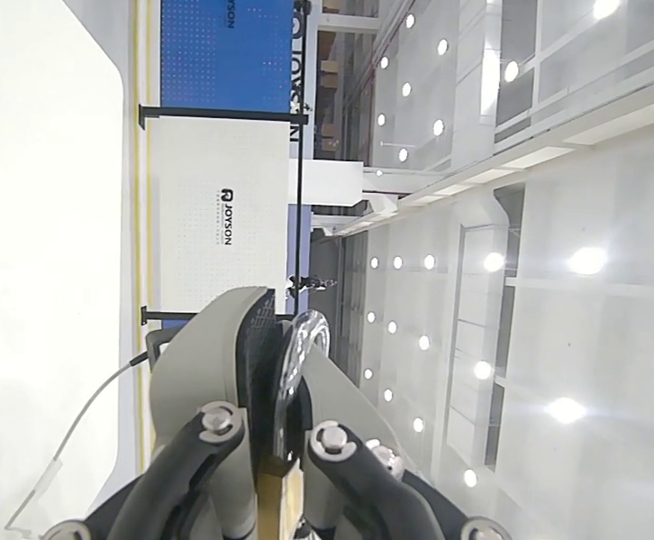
Report the depth value at the spot at (x=147, y=286).
=> ~325 centimeters
What is the distance between the camera and the spot at (x=244, y=247)?
=> ~331 centimeters
Give me the range from the camera to the spot at (x=531, y=91).
=> ~620 centimeters
the camera and the spot at (x=548, y=306) less than 300 centimeters apart? (yes/no)
=> no
Who's closer to the camera, the spot at (x=425, y=388) or the spot at (x=597, y=319)?
=> the spot at (x=597, y=319)
